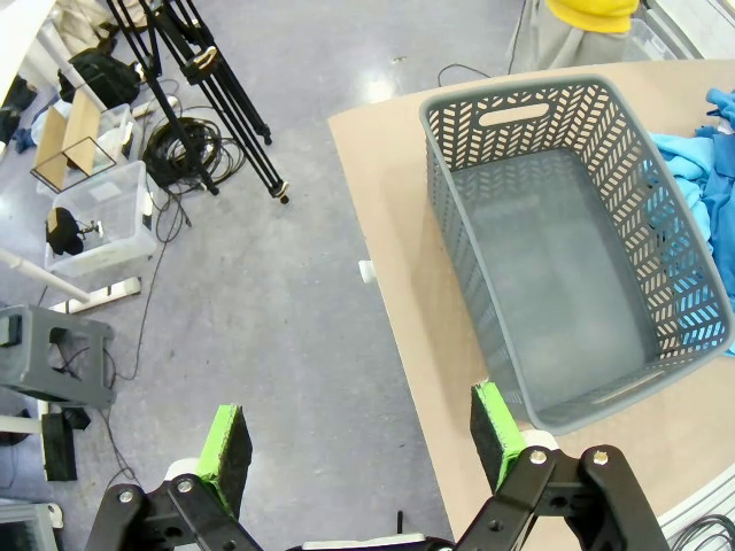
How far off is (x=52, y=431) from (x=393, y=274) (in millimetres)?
1627

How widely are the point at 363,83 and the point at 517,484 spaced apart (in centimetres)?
180.0

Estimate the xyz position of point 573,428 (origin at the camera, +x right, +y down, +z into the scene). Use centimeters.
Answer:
(14.4, 10.5, 25.2)

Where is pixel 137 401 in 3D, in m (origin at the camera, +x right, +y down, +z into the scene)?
(-0.839, 0.448, 1.309)

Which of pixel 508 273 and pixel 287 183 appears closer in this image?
pixel 508 273

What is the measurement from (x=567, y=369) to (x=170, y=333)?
1358 millimetres

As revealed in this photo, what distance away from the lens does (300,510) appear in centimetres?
114.9

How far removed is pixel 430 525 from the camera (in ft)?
3.608

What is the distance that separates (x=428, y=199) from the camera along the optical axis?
0.462 m

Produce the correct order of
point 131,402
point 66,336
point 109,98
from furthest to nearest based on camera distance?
point 109,98 → point 66,336 → point 131,402

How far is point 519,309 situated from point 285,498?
1.087m

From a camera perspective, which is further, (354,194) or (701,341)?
(354,194)

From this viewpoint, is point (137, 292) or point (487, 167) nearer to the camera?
point (487, 167)

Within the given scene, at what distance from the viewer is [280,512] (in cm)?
115.1

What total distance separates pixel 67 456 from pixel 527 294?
5.572ft

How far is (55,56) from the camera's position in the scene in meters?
1.246

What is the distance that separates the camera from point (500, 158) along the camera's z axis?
464mm

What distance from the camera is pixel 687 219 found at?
11.77 inches

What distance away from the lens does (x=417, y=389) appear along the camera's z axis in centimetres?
39.6

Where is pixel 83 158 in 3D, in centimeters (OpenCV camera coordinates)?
(-118.7, -49.9, 139.9)

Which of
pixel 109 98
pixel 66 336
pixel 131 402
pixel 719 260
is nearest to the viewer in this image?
pixel 719 260

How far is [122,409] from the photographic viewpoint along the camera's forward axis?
1.305m

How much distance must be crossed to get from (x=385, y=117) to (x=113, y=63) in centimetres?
184.3
